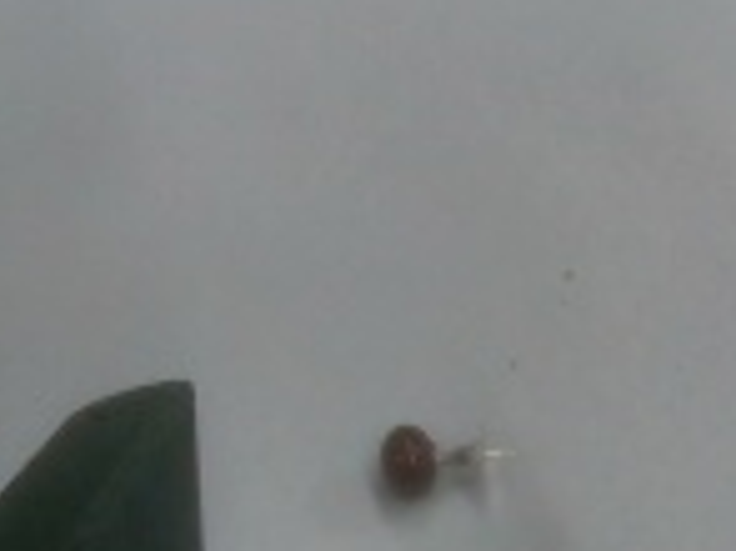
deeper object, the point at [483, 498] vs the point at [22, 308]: The point at [22, 308]
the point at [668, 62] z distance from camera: 22.8cm
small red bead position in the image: [408, 453]
